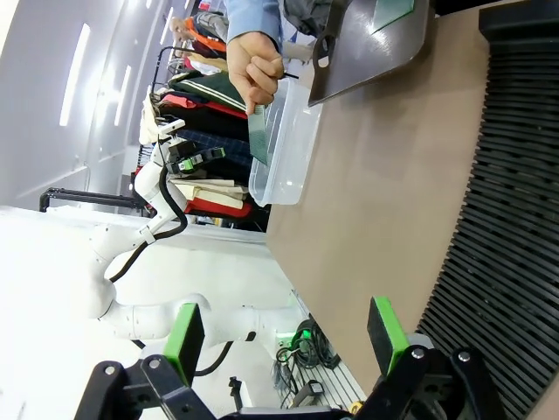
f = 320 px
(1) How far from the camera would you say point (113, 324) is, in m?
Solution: 0.812
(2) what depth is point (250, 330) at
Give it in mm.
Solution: 941
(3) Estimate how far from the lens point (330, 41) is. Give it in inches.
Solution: 23.9
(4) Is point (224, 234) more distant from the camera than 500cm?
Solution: No
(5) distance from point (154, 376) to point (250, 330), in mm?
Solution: 908
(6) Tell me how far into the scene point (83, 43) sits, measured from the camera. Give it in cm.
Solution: 254.0
